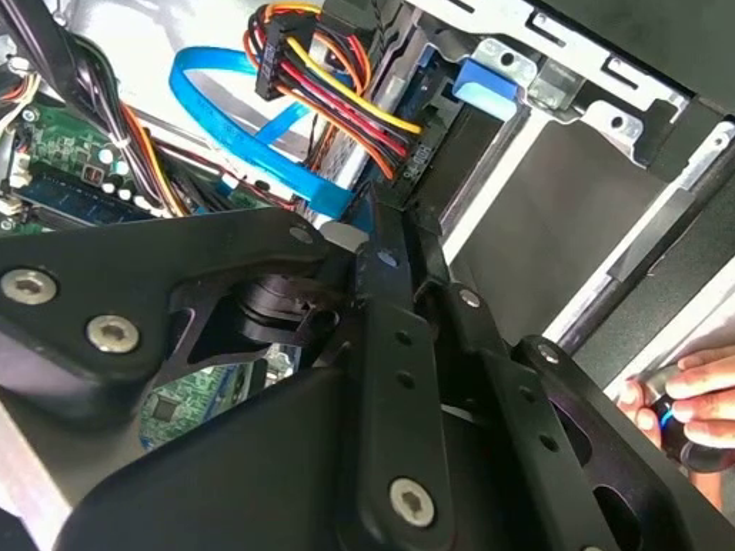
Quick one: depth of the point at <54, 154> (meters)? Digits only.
0.301
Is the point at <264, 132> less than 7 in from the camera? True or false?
false
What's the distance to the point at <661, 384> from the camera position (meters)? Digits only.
0.415
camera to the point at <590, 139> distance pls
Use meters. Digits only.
0.236
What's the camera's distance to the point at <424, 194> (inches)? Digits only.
6.7
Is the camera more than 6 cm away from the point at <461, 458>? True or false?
true
